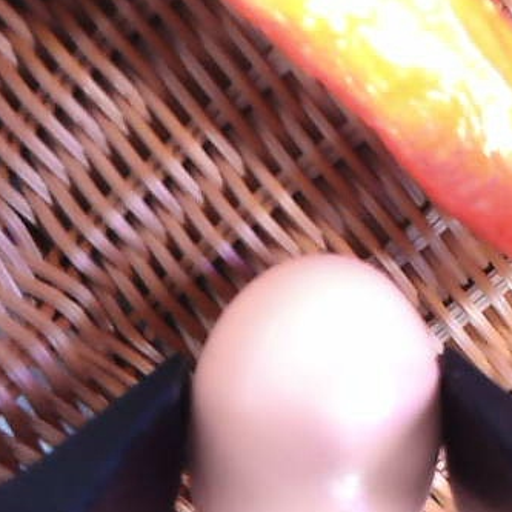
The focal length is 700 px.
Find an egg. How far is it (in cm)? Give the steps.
Pixel: (314, 406)
Opposite edges: (192, 413), (438, 413)
Apparent size = 438 - 192 = 246 px
Actual size ~ 3.8 cm
Depth = focal length * actual size / apparent size = 700 * 3.8 / 246 = 10.8 cm
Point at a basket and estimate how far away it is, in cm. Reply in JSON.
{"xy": [65, 156], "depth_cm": 13.8}
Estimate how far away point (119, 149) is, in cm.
13.8
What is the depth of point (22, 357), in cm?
13.2
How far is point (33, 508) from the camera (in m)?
0.076
